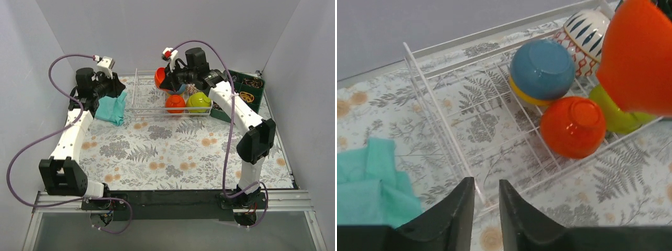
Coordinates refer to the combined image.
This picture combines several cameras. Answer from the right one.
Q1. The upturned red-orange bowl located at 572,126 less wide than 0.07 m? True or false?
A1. False.

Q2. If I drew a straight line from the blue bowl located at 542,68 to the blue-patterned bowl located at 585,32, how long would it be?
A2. ~0.117 m.

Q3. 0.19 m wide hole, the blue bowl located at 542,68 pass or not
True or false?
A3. True.

